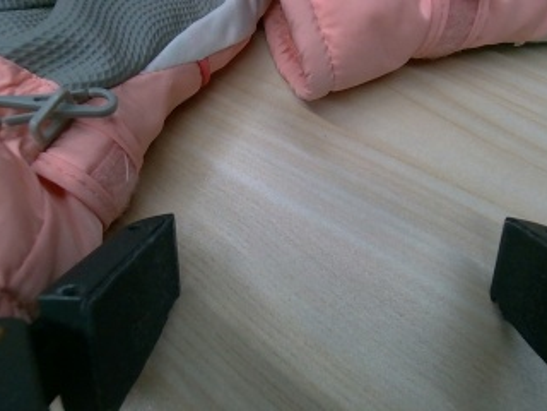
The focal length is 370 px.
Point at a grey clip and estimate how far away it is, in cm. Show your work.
Location: (53, 108)
Opposite edges: (40, 94), (44, 146)
Span in pixels = √((44 - 40)² + (146 - 94)²) = 52 px
Actual span ≈ 1.3 cm
Distance = focal length × actual span / span in pixels = 370 × 1.3 / 52 = 9.2 cm
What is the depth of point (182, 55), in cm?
11.5
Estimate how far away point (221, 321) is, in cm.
9.8
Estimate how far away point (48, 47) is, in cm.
9.7
